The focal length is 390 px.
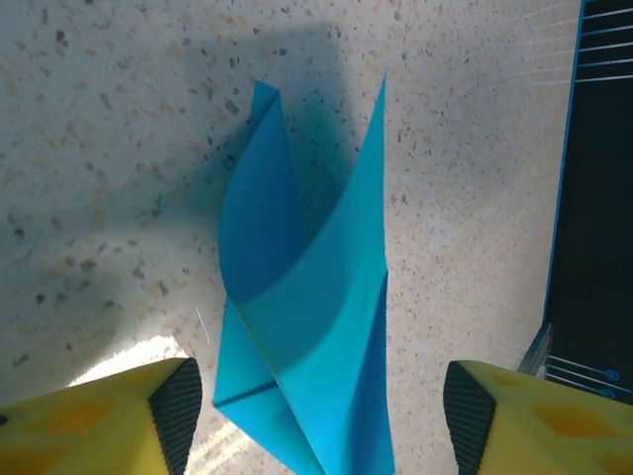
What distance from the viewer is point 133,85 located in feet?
0.306

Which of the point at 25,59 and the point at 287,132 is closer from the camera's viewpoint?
the point at 25,59

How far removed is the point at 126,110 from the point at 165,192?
0.073ft

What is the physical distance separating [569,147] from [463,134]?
1.296 ft

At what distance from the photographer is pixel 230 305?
0.125 metres

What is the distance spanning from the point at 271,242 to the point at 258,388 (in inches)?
2.14

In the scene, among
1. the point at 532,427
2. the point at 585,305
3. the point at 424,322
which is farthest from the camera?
the point at 585,305

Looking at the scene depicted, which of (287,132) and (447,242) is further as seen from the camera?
(447,242)

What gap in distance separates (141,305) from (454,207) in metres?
0.205

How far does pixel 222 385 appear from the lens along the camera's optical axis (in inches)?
5.07

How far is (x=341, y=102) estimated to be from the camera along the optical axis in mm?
152

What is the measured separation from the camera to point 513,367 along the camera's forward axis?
46.7cm

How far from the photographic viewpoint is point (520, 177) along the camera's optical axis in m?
0.357

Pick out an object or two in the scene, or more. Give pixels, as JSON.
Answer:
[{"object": "paper plane", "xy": [308, 328]}]

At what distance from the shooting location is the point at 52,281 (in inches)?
3.43

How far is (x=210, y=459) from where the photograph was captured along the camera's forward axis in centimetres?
13.1

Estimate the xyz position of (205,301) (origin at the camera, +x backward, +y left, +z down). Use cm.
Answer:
(-11.9, 3.4, 2.0)

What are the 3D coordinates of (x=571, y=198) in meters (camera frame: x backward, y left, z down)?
(-0.550, -0.368, -0.056)
